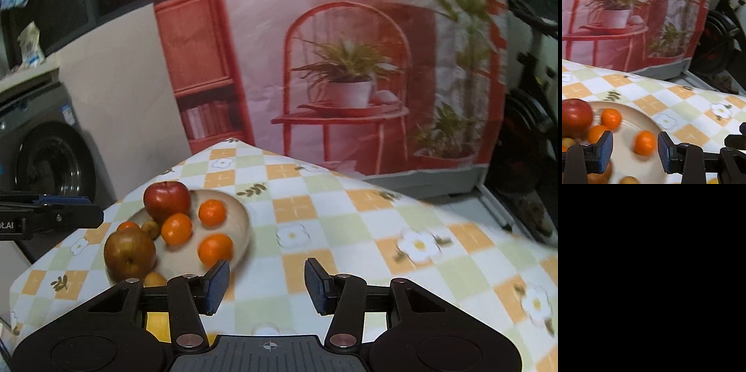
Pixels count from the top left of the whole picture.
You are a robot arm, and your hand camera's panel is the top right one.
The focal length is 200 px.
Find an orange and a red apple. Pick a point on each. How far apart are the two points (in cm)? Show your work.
Orange: pixel (644, 143), depth ≈ 28.2 cm
Red apple: pixel (571, 115), depth ≈ 26.8 cm
Difference in the image plane ≈ 11.0 cm
Depth difference = 28.2 - 26.8 = 1.4 cm
Total distance = √(difference in the image plane² + depth difference²) = √(11.0² + 1.4²) = 11.1 cm
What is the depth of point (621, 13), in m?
0.829
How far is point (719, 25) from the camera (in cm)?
124.7
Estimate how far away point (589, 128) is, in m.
0.292
